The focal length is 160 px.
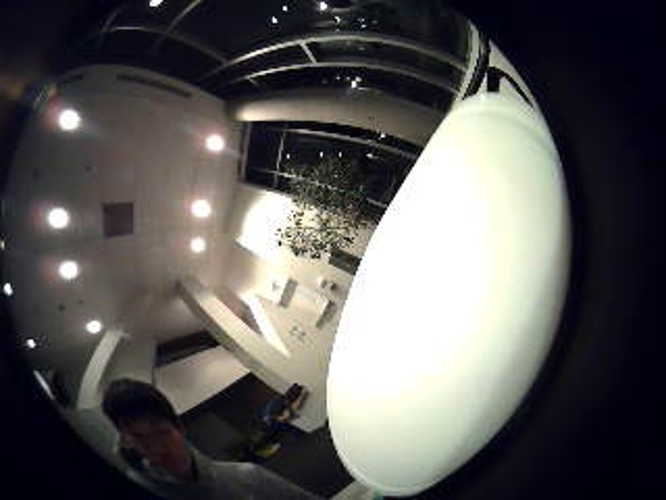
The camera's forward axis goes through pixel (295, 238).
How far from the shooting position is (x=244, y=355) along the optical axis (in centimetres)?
234.6

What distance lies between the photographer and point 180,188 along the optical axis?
2.668m

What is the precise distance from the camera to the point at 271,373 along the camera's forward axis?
214.0 cm

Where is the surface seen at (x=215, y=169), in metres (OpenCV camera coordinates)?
(-1.763, -1.530, 3.154)

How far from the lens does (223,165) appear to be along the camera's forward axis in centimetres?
328.7

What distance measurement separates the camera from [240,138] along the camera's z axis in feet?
10.902

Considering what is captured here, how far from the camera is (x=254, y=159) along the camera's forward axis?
3574mm

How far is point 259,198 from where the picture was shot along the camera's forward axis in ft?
11.416

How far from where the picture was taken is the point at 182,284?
3094 millimetres

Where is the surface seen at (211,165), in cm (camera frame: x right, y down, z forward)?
(-181.3, -158.6, 303.6)

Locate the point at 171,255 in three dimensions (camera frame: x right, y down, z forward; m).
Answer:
(-2.680, 0.351, 2.937)

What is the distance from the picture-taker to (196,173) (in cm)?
284.7
